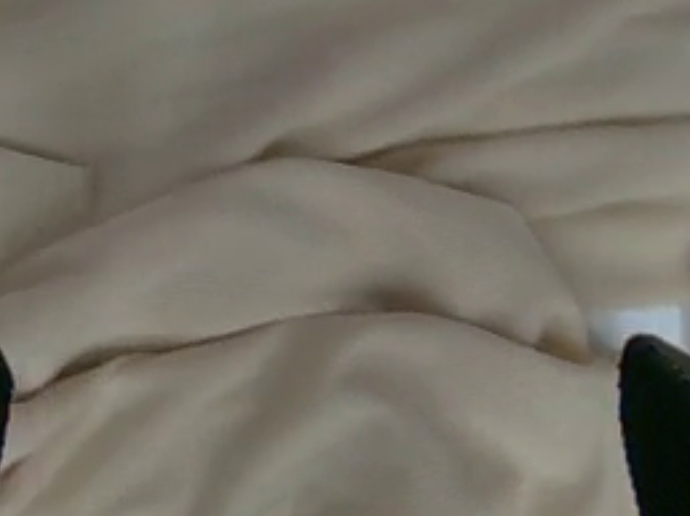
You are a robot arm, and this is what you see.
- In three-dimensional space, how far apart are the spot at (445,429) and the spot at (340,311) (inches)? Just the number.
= 1.5
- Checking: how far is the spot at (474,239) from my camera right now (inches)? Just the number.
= 10.0
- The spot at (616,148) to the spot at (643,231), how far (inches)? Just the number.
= 1.0
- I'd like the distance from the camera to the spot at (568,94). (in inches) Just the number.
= 10.1
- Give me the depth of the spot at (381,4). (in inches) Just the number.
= 9.4
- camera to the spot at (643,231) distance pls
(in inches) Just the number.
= 10.8
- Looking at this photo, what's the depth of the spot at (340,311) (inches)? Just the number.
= 9.8
